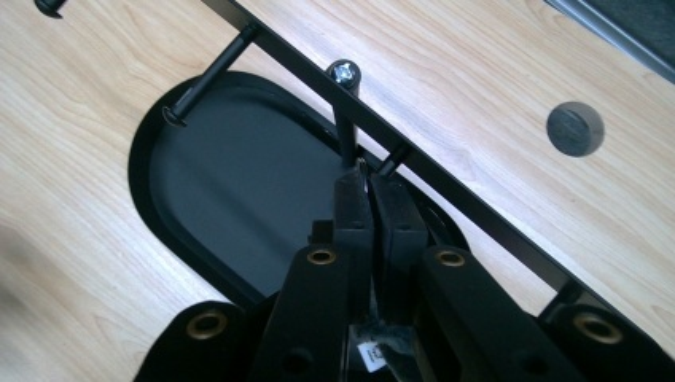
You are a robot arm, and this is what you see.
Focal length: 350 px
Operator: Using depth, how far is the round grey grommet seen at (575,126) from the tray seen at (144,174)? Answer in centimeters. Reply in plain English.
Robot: It comes to 37.8 cm.
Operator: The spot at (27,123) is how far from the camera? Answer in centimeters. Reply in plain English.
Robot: Close to 31.1 cm.
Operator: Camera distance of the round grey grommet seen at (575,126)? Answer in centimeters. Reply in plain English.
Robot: I'd say 30.1 cm.
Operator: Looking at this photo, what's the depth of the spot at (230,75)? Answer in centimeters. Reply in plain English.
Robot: Looks like 30.5 cm.
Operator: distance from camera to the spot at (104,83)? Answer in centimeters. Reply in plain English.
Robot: The spot at (104,83) sits about 31.3 cm away.
